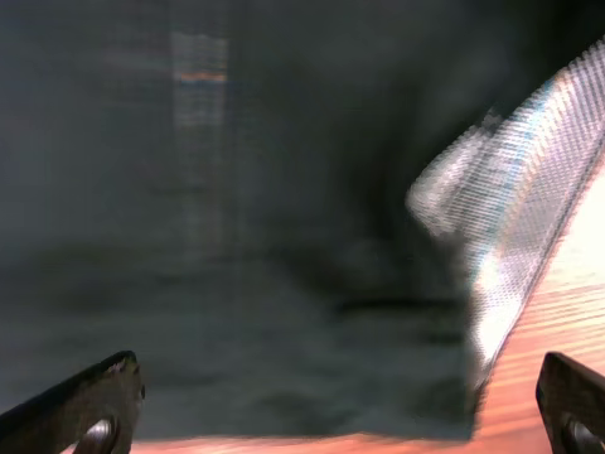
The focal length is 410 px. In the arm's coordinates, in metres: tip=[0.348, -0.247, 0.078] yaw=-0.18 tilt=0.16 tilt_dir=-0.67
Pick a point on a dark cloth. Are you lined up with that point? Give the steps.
Dark cloth: at (189, 143)
Going straight down, the gripper lands at: (312, 202)
Gap right in the image: about -0.045 m
Gap up in the image: about 0.027 m
Image right, in the arm's axes = (cos(yaw), sin(yaw)) = (cos(-0.18), sin(-0.18)) = (0.984, -0.179)
Image up, in the arm's axes = (-sin(yaw), cos(yaw)) = (0.179, 0.984)
Move = gap right * image right + gap up * image up = -0.045 * (0.984, -0.179) + 0.027 * (0.179, 0.984) = (-0.039, 0.035) m
Target = tip + move = (0.348, -0.247) + (-0.039, 0.035) = (0.309, -0.212) m
Distance to move = sqrt((-0.039)^2 + 0.035^2) = 0.052 m
Lined up (within 0.02 m)? 0.052 >= 0.02, so no
